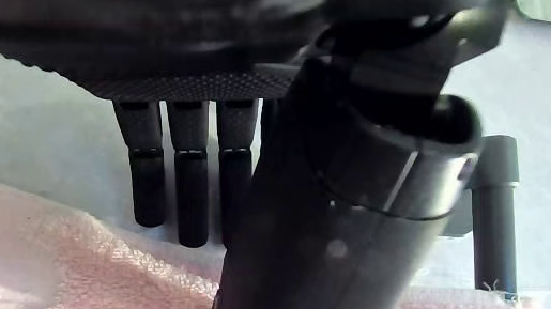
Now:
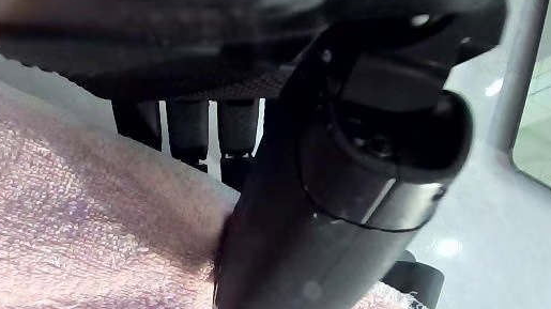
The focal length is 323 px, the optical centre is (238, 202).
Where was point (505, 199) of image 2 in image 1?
[515, 57]
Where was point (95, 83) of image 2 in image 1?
on the gripper
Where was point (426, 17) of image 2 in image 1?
on the gripper
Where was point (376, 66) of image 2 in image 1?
on the gripper
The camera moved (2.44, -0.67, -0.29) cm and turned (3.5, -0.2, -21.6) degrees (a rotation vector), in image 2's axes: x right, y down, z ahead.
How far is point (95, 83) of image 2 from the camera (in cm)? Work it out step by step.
Match in image 1: it moves with the camera, so can't triangulate
Depth by eye: about 7.1 cm
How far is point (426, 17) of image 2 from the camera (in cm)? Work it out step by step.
Match in image 1: it moves with the camera, so can't triangulate
Depth by eye: about 4.9 cm
